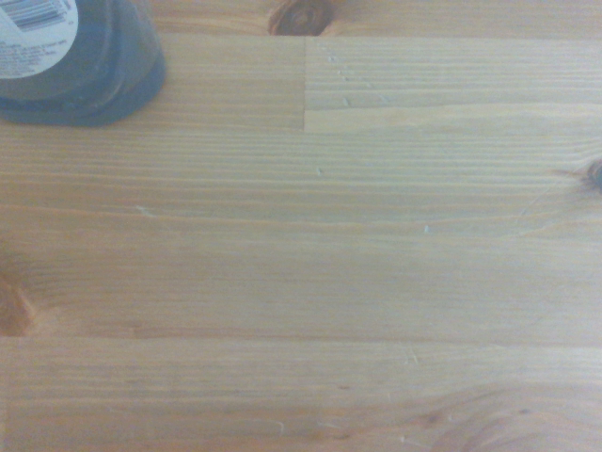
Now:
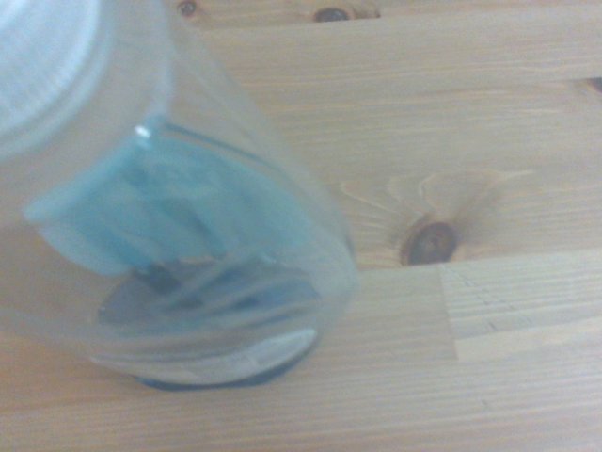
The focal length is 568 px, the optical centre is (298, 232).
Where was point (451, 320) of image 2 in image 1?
[306, 92]
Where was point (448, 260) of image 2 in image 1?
[318, 34]
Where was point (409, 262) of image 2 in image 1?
[277, 31]
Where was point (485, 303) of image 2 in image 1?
[346, 79]
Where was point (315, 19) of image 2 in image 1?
out of view
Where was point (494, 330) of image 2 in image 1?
[349, 105]
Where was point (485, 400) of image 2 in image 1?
[323, 170]
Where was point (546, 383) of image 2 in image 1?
[390, 162]
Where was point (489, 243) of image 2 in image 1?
[365, 21]
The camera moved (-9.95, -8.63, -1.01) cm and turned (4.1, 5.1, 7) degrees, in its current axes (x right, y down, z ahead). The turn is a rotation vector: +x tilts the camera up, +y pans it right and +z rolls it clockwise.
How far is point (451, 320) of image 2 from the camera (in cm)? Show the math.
Same point in image 1: (306, 92)
Lens distortion: small
With the camera's turn undone = (306, 92) rotated by (-4.1, -5.1, -7) degrees = (241, 137)
Shift in x = 241 - 451 = -210 px
Pixels from centre = 241 - 298 = -57 px
Depth = (focal length * move right - pixels from centre * move ahead) / shift = (568 * (-9.95) - (-57) * (-1.01)) / (-210) = (-5651.6 - 57.57) / (-210) = -5709.17 / (-210) = 27.2 cm
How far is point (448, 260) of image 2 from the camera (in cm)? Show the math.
Same point in image 1: (318, 34)
Lens distortion: small
With the camera's turn undone = (318, 34) rotated by (-4.1, -5.1, -7) degrees = (246, 80)
Shift in x = 246 - 448 = -202 px
Pixels from centre = 246 - 298 = -52 px
Depth = (focal length * move right - pixels from centre * move ahead) / shift = (568 * (-9.95) - (-52) * (-1.01)) / (-202) = (-5651.6 - 52.52) / (-202) = -5704.12 / (-202) = 28.2 cm
